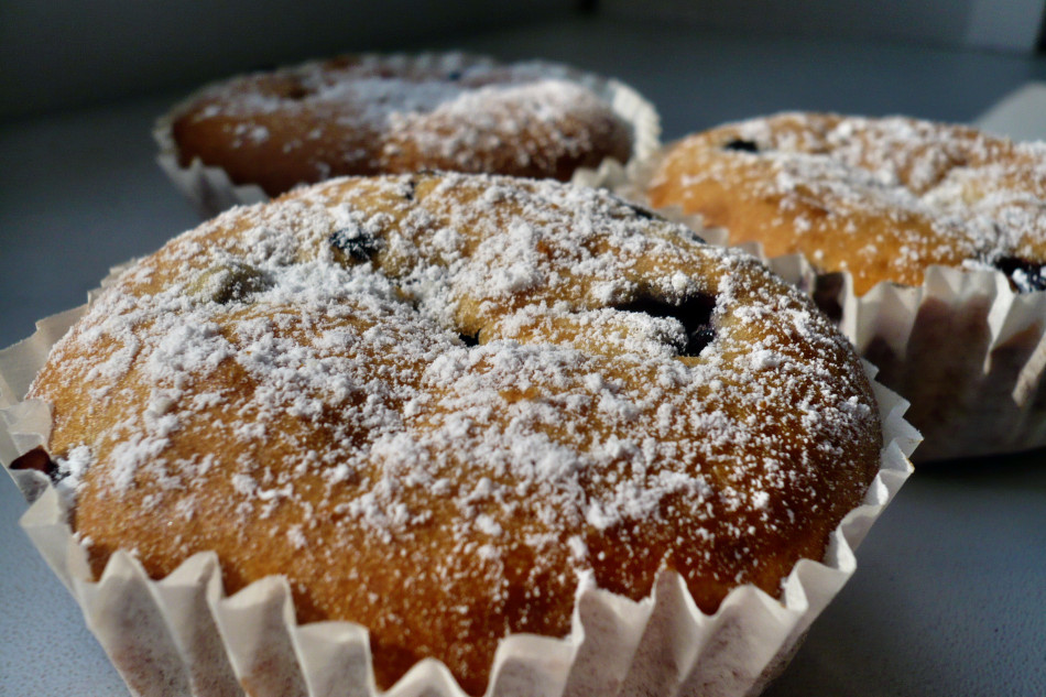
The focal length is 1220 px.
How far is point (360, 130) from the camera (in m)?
0.161
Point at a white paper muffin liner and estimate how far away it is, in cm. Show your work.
Position in the image: (228, 195)
Endpoints: (166, 169), (655, 111)
Span in the image = √((655 - 166)² + (169 - 111)²) = 492 px
Actual span ≈ 6.9 cm
Distance from the camera = focal length · actual span / span in the image = 1220 · 6.9 / 492 = 17.1 cm
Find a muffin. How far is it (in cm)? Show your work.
Position in the image: (399, 123)
Endpoints: (156, 137), (650, 110)
Span in the image = √((650 - 156)² + (137 - 110)²) = 495 px
Actual span ≈ 6.7 cm
Distance from the camera = focal length · actual span / span in the image = 1220 · 6.7 / 495 = 16.5 cm
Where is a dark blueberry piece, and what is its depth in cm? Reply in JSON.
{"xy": [684, 315], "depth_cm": 11.2}
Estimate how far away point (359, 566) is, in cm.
9.2
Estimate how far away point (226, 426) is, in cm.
9.8
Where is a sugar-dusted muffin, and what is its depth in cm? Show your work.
Position in the image: (458, 412)
Endpoints: (35, 392), (881, 425)
Span in the image = √((881 - 35)² + (425 - 392)²) = 847 px
Actual span ≈ 7.0 cm
Distance from the camera = focal length · actual span / span in the image = 1220 · 7.0 / 847 = 10.1 cm
